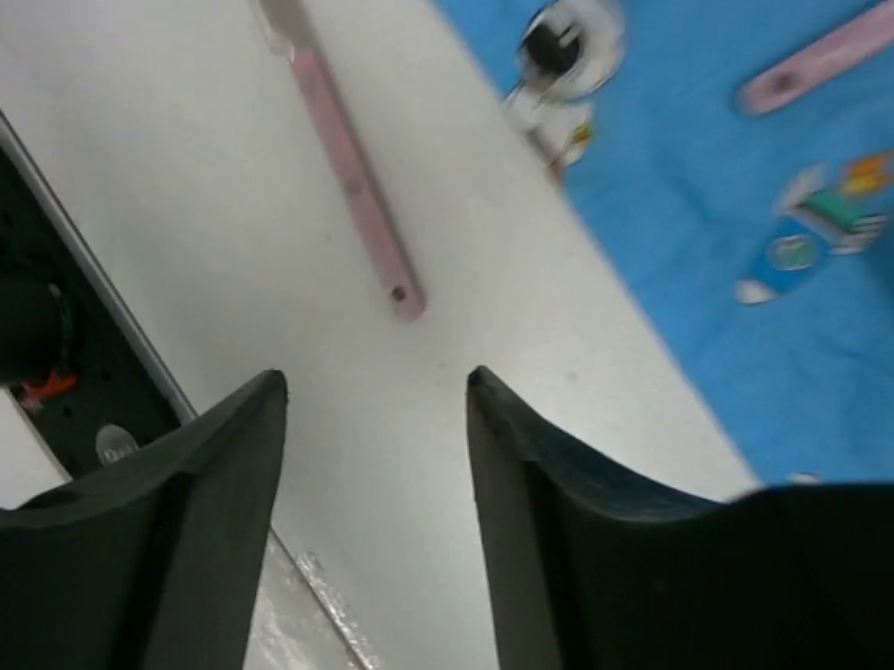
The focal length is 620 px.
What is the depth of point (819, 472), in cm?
20.4
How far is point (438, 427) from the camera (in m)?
0.255
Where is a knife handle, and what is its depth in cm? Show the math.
Pixel: (322, 100)
Edge pixels: (301, 50), (414, 318)
Apparent span = sqrt((414 - 301)^2 + (318 - 50)^2) = 291 px
Actual span: about 11.6 cm
Depth = focal length * actual span / apparent span = 620 * 11.6 / 291 = 24.7 cm
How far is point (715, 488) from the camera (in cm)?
21.8
